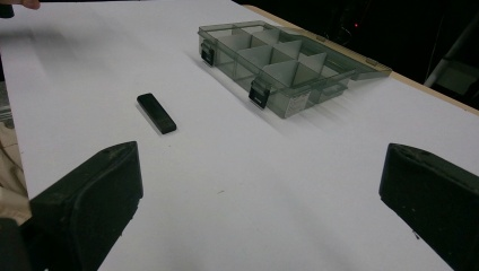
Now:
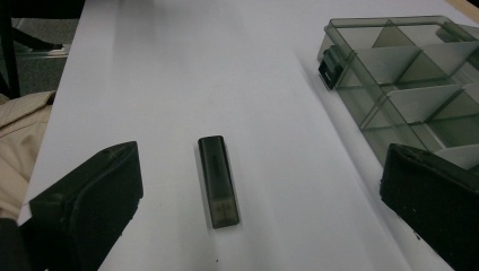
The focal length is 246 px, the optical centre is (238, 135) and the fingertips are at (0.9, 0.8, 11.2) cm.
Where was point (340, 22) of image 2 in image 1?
[206, 28]
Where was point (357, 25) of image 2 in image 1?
[217, 29]
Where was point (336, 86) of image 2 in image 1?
[214, 63]
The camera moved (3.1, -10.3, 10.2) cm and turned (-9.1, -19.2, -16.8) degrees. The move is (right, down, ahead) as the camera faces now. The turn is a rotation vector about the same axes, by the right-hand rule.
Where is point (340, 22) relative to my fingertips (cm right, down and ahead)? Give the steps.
Match in image 1: (206, 28)
Lens distortion: small
With the camera's turn undone = (206, 28) rotated by (9.1, 19.2, 16.8) degrees = (333, -20)
Disparity in y = -20 - 22 = -42 px
Pixels from centre = -20 - 135 = -155 px
Depth = (focal length · move down - pixels from centre · move ahead) / disparity = (246 · (-10.3) - (-155) · 10.2) / (-42) = (-2533.8 - (-1581)) / (-42) = -952.8 / (-42) = 22.7 cm
Right of the camera ≈ 9.5 cm
Down from the camera ≈ -10.6 cm
Offset = (right, down, depth) - fingertips = (9.5, -10.6, 22.7) - (0.9, 0.8, 11.2) = (8.6, -11.4, 11.5) cm
Between the fingers? no
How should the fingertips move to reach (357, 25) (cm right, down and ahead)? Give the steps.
Match in image 1: (217, 29)
Lens distortion: small
With the camera's turn undone = (217, 29) rotated by (9.1, 19.2, 16.8) degrees = (345, -17)
Disparity in y = -17 - 25 = -42 px
Pixels from centre = -17 - 135 = -152 px
Depth = (focal length · move down - pixels from centre · move ahead) / disparity = (246 · (-10.3) - (-152) · 10.2) / (-42) = (-2533.8 - (-1550.4)) / (-42) = -983.4 / (-42) = 23.4 cm
Right of the camera ≈ 11.4 cm
Down from the camera ≈ -10.6 cm
Offset = (right, down, depth) - fingertips = (11.4, -10.6, 23.4) - (0.9, 0.8, 11.2) = (10.5, -11.4, 12.2) cm
Between the fingers? no
